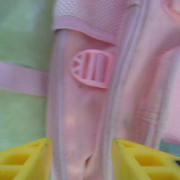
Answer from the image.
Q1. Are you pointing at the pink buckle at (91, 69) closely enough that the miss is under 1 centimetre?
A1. No

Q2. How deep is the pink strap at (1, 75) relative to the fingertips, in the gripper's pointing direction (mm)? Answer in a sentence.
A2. Along where the gripper points, the separation between its tips and the pink strap at (1, 75) is 56 millimetres.

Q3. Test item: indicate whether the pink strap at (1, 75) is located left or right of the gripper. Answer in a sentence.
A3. For alignment with the pink strap at (1, 75), the direction of travel is left.

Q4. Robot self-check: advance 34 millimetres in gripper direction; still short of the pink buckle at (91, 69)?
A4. Yes

